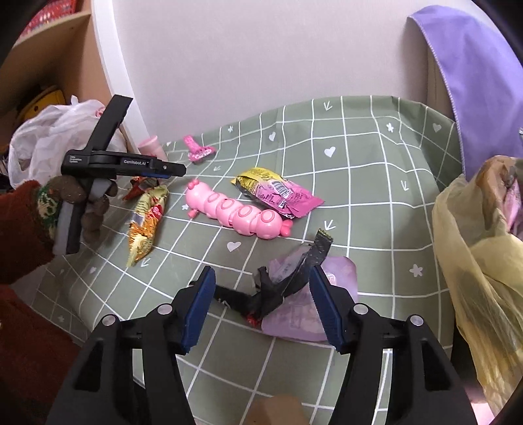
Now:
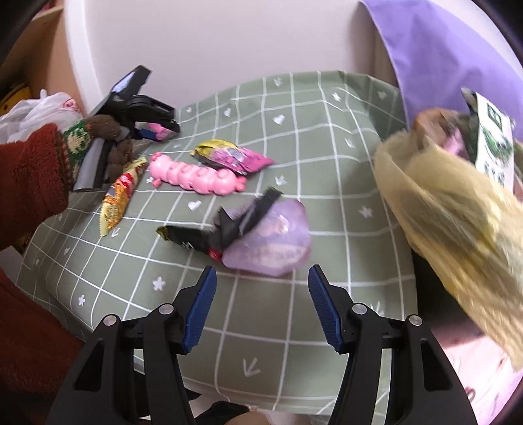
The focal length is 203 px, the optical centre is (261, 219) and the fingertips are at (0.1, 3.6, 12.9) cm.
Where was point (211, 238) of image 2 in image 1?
[250, 301]
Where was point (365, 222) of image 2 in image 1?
[414, 283]
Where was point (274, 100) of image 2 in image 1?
[324, 127]
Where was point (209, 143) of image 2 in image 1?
[252, 173]
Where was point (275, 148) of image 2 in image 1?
[324, 185]
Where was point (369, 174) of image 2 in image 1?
[423, 224]
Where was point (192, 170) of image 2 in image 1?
[233, 206]
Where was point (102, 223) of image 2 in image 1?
[133, 253]
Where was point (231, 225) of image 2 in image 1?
[272, 288]
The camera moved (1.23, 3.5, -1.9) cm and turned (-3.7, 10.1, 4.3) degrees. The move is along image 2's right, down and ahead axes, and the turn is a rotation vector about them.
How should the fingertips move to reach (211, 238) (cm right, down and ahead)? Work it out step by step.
Same point in image 1: (250, 301)
Lens distortion: too large to triangulate
Depth by eye ≈ 15.8 cm
Right of the camera = (x - centre x) × depth / focal length = (211 - 261) × 15.8 / 203 = -3.9 cm
Down from the camera = (y - centre y) × depth / focal length = (238 - 219) × 15.8 / 203 = 1.5 cm
From the fingertips = (right, down, depth) - fingertips = (-3.9, 1.5, 15.8) - (0.1, 3.6, 12.9) = (-4.0, -2.1, 2.9) cm
If I closed now, would that point be between the fingertips? no
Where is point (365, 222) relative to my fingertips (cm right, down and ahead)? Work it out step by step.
Same point in image 1: (414, 283)
Lens distortion: too large to triangulate
Depth by eye ≈ 18.2 cm
Right of the camera ≈ 10.3 cm
Down from the camera ≈ 0.3 cm
From the fingertips = (right, down, depth) - fingertips = (10.3, 0.3, 18.2) - (0.1, 3.6, 12.9) = (10.2, -3.3, 5.3) cm
If I closed now, would that point be between the fingertips? no
